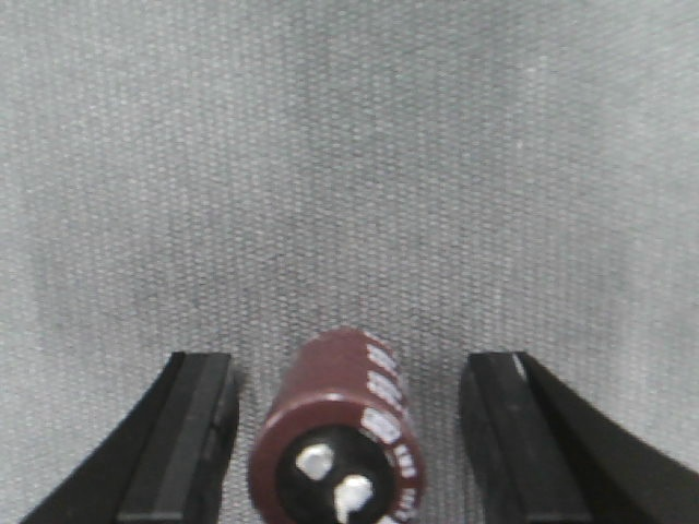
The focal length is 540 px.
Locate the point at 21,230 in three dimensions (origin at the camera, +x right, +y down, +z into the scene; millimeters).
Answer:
(-71, -3, 118)

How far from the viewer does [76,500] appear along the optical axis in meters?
0.071

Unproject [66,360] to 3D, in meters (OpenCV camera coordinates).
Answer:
(-0.063, 0.026, 0.121)

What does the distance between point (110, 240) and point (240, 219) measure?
0.094ft

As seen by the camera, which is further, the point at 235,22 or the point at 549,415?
the point at 235,22

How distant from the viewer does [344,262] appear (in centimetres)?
11.7

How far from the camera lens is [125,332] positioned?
0.120 metres

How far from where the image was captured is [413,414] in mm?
122

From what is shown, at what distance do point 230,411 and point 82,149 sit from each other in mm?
63

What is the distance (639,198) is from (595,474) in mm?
66

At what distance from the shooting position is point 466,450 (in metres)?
0.104

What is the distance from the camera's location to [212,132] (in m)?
0.114

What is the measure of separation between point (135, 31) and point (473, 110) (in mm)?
72

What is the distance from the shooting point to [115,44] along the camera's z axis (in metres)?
0.112

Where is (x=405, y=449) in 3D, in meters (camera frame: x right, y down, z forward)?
(0.009, 0.032, 0.084)

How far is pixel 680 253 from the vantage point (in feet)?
0.382

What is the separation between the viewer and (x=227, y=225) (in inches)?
4.58

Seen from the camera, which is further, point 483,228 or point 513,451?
point 483,228

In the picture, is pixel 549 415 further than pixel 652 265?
No

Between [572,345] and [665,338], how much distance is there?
0.020 metres

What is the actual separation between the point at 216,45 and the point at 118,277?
0.177ft
